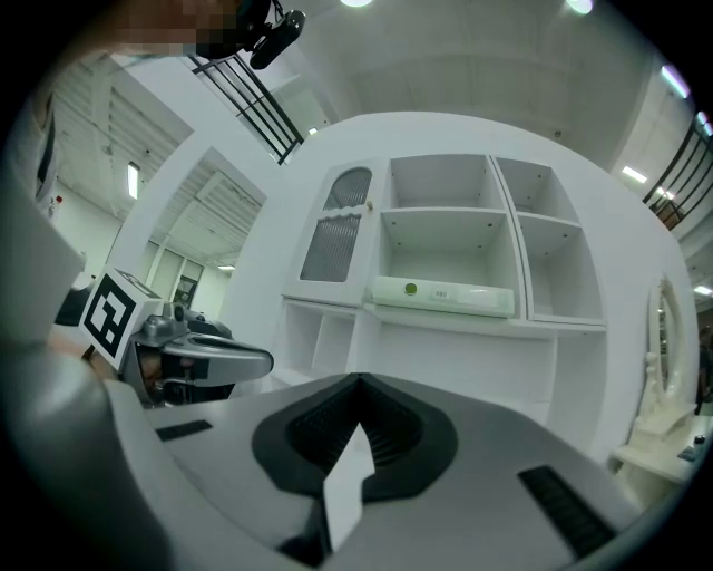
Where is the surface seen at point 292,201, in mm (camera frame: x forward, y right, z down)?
(1246, -550, -690)

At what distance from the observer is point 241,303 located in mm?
1049

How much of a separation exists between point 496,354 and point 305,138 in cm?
315.5

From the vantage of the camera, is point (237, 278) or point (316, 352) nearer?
point (316, 352)

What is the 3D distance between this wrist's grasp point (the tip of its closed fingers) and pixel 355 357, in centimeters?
32.6

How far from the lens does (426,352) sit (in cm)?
55.0

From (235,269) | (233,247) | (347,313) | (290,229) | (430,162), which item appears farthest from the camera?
(233,247)

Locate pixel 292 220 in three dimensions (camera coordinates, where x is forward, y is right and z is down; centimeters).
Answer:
(113.4, -48.8, -47.4)

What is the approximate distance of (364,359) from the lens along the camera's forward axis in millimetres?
469

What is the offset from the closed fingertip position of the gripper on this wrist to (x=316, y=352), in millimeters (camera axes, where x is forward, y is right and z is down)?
(587, -178, 244)

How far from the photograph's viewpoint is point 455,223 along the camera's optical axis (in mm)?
476

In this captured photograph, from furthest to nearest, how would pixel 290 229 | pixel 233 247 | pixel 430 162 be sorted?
1. pixel 233 247
2. pixel 290 229
3. pixel 430 162

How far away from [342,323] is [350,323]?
0.036 metres

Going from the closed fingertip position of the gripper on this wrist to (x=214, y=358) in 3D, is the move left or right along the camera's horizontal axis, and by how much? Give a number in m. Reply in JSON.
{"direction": "left", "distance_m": 0.115}

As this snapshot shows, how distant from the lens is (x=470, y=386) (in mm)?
457

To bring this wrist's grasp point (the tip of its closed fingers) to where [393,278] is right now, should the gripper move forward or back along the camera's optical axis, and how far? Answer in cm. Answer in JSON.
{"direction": "forward", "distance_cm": 27.7}

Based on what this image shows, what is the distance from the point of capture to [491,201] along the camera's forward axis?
467mm

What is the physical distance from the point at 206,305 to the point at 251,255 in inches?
215.43

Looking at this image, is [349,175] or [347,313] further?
[349,175]

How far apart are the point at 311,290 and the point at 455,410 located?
0.468m

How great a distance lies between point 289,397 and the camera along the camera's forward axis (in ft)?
0.233

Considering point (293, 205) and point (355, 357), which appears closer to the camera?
point (355, 357)

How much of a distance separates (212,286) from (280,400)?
6880mm

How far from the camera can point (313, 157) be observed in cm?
146.1

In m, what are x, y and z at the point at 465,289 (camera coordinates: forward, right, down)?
(0.328, 0.228, 0.009)

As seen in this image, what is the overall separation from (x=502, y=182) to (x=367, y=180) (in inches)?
19.02

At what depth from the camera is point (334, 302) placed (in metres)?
0.452
